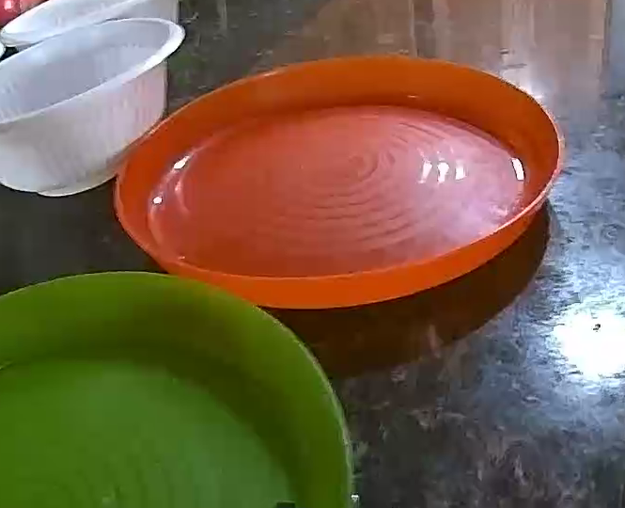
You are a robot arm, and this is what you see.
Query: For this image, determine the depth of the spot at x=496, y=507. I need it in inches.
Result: about 6.4 in
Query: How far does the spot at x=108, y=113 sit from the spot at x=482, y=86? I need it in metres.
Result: about 0.165 m
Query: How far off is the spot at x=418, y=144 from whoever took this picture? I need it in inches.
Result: about 11.9 in
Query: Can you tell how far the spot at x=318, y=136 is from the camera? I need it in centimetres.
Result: about 32.2 cm
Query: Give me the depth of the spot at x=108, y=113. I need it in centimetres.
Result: about 28.5 cm
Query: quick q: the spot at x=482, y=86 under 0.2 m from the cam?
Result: no
